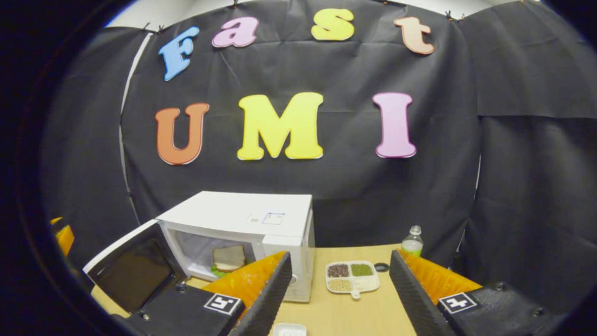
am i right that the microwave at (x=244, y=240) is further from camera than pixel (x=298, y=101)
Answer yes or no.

No.

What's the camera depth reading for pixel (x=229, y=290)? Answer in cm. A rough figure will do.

8 cm.

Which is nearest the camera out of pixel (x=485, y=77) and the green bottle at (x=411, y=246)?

The green bottle at (x=411, y=246).

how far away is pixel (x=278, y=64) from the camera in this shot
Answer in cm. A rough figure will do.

76 cm.

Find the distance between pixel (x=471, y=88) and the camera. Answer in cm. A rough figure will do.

59 cm.

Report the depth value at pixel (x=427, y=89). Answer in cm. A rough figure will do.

65 cm.

